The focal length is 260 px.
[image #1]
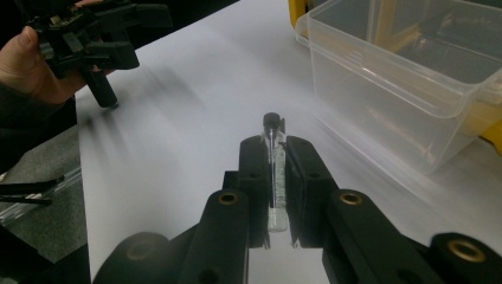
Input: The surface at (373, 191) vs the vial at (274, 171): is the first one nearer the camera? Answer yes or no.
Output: no
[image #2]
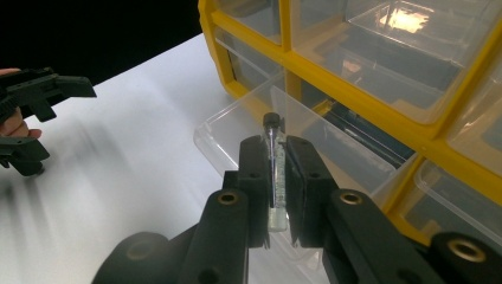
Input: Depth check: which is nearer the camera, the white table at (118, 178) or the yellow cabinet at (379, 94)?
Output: the yellow cabinet
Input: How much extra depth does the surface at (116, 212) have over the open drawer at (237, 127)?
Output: 6.9 cm
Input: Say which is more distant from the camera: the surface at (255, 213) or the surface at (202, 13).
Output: the surface at (202, 13)
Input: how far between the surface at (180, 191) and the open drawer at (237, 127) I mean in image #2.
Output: 11.9 cm
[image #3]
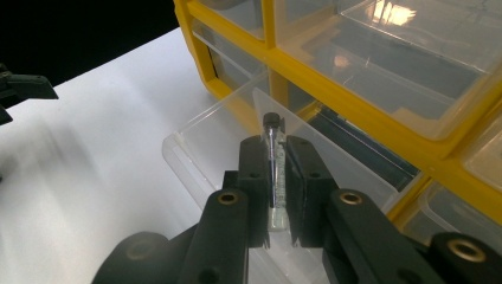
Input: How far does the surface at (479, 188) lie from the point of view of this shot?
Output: 10.3 cm
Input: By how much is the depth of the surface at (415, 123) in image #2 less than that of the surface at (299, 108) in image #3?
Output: 10.9 cm
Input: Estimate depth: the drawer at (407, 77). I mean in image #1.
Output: 12.6 cm
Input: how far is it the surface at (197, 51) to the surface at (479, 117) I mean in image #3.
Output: 26.0 cm
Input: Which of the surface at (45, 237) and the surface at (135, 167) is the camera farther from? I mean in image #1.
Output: the surface at (45, 237)
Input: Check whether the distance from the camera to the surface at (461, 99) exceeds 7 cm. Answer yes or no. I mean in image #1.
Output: yes
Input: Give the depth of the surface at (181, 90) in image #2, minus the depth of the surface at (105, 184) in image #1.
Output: 12.8 cm
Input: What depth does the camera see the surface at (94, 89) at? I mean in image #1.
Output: 32.2 cm
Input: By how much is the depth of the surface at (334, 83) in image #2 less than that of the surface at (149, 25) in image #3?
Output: 44.0 cm
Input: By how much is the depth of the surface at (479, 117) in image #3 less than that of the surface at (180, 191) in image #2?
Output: 19.1 cm
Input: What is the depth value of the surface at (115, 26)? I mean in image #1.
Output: 29.3 cm
